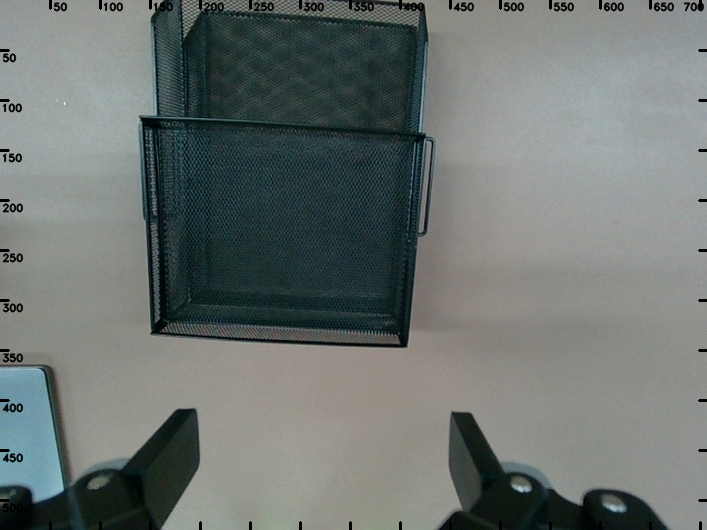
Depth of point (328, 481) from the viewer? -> approximately 0.62 m
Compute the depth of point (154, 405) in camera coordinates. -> approximately 0.59 m
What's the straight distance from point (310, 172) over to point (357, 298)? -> approximately 0.17 m
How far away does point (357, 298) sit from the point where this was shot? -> approximately 0.55 m
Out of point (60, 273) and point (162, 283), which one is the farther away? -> point (60, 273)
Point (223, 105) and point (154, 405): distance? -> approximately 0.41 m
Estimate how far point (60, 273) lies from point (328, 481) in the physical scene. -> approximately 0.46 m
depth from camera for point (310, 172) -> approximately 0.51 m
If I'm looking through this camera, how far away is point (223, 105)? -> approximately 0.50 m
